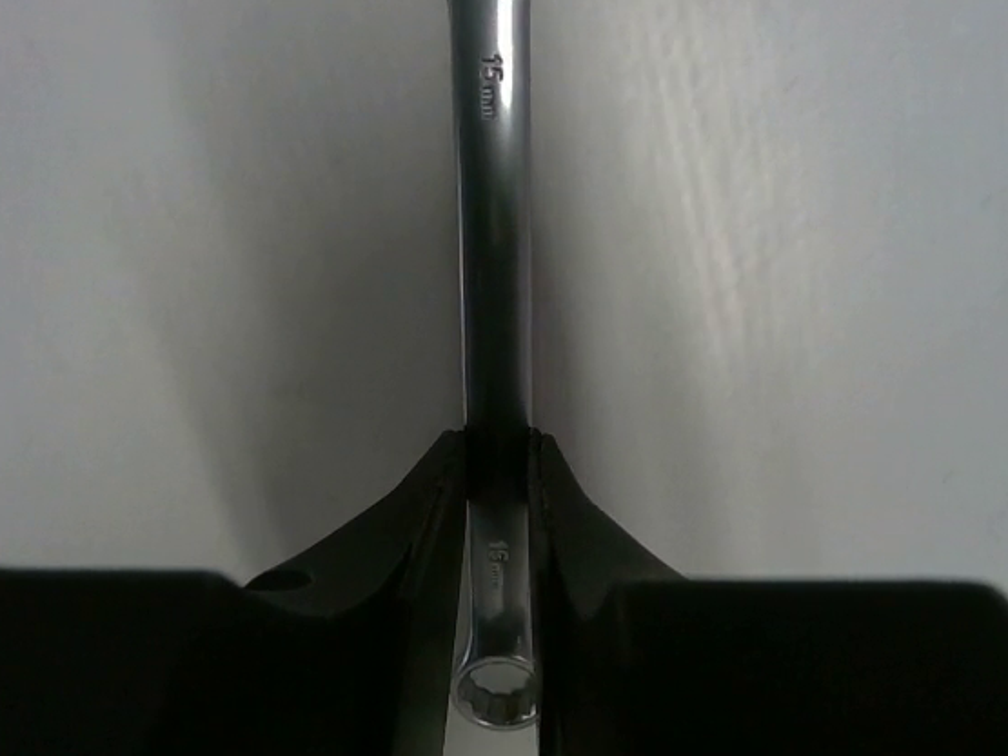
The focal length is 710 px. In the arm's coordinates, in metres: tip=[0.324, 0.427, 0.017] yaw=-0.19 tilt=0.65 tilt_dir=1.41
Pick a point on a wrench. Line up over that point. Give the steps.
Wrench: pixel (493, 160)
Spot straight below the gripper: (499, 449)
Offset right in the picture ≈ 0.000 m
Offset up in the picture ≈ 0.057 m
Picture right, in the arm's axes = (cos(yaw), sin(yaw)) = (cos(-0.19), sin(-0.19)) = (0.982, -0.189)
Picture up, in the arm's axes = (-sin(yaw), cos(yaw)) = (0.189, 0.982)
Move = offset right * picture right + offset up * picture up = 0.000 * (0.982, -0.189) + 0.057 * (0.189, 0.982) = (0.011, 0.056) m
Target = tip + move = (0.324, 0.427) + (0.011, 0.056) = (0.335, 0.483) m
Length of the move = sqrt(0.011^2 + 0.056^2) = 0.057 m
Lined up before moving (within 0.02 m)? 0.057 >= 0.02, so no
